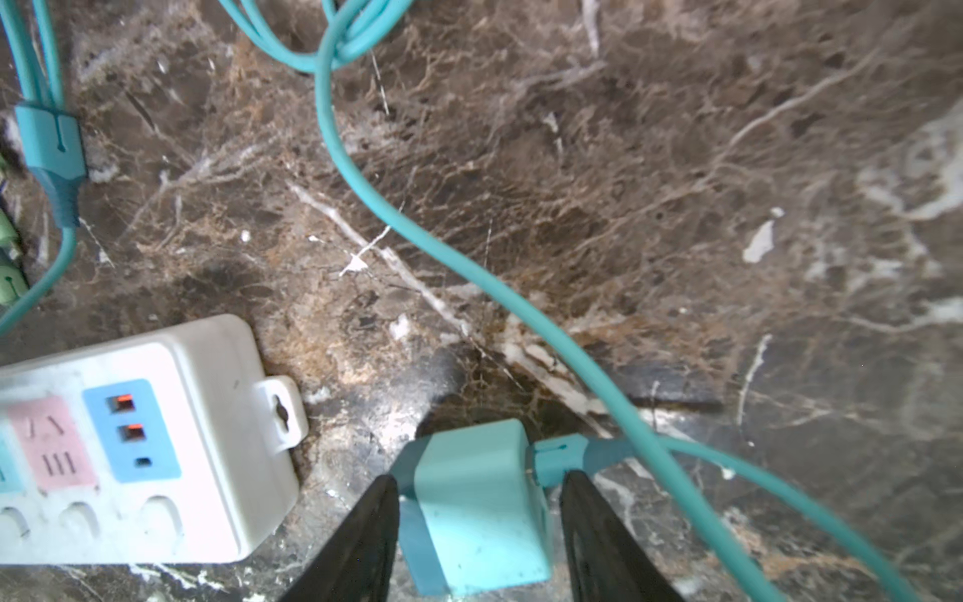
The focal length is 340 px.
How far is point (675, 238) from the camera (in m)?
0.099
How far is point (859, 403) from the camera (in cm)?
9.7
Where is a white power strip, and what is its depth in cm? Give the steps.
Pixel: (148, 427)
Edge pixels: (152, 332), (154, 562)
Size in the image = √((154 - 152)² + (562 - 332)²) = 230 px
True size ≈ 8.3 cm
Distance = focal length · true size / size in the image = 340 · 8.3 / 230 = 12.3 cm
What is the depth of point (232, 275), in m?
0.132
